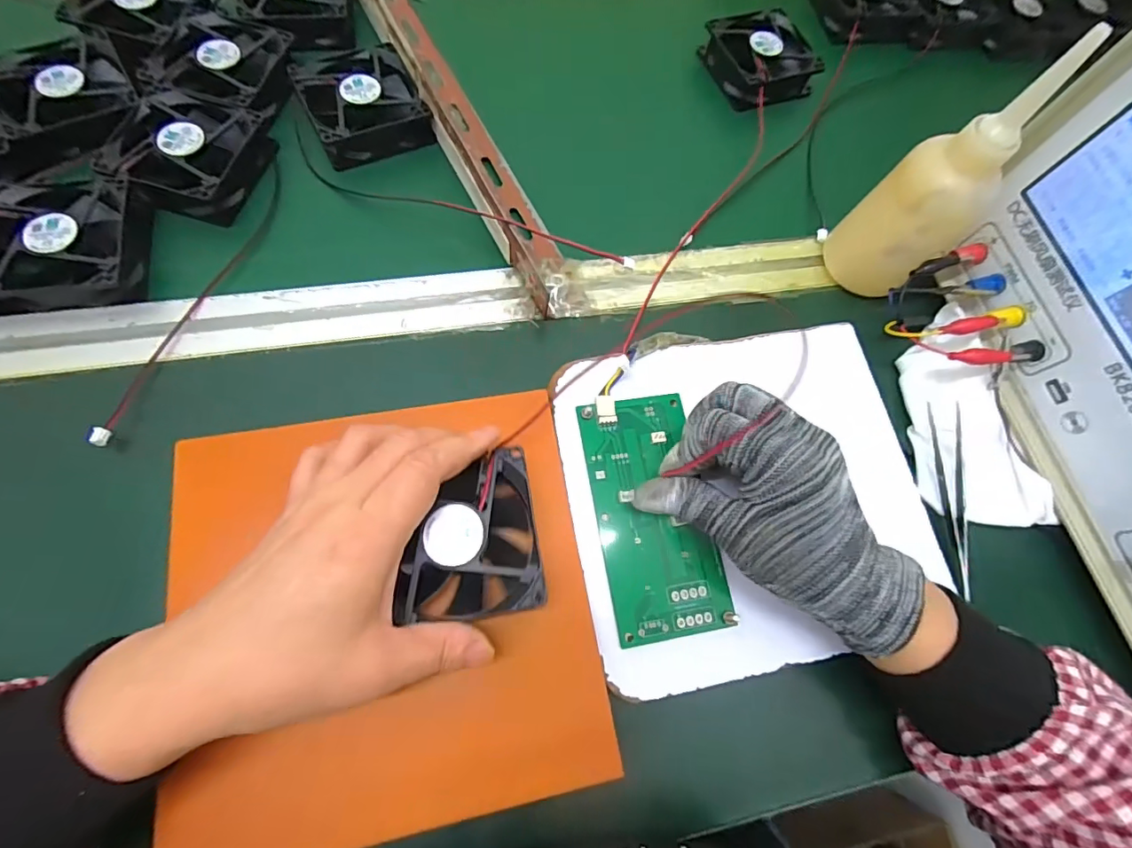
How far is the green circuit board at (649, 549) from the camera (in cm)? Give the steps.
Endpoints: (629, 398), (678, 636)
Real span ≈ 13.7 cm
Span in pixels = √((678 - 629)² + (636 - 398)²) = 243 px
Focal length ≈ 500 px
Distance = focal length · real span / span in pixels = 500 · 13.7 / 243 = 28.2 cm
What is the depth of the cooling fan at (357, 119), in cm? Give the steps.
Endpoints: (309, 120), (416, 88)
Real span ≈ 8.3 cm
Span in pixels = √((416 - 309)² + (120 - 88)²) = 112 px
Distance = focal length · real span / span in pixels = 500 · 8.3 / 112 = 37.1 cm
